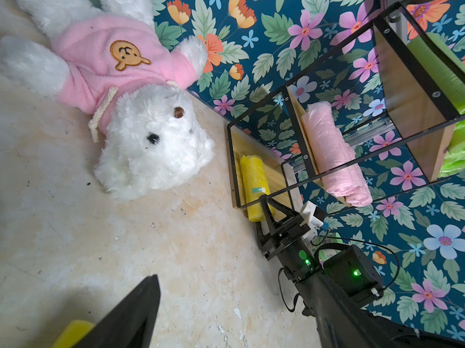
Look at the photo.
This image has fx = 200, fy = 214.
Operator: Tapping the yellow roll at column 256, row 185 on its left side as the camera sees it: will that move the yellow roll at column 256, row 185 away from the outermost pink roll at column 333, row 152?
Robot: No.
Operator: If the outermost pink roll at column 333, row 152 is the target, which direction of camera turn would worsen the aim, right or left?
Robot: Left.
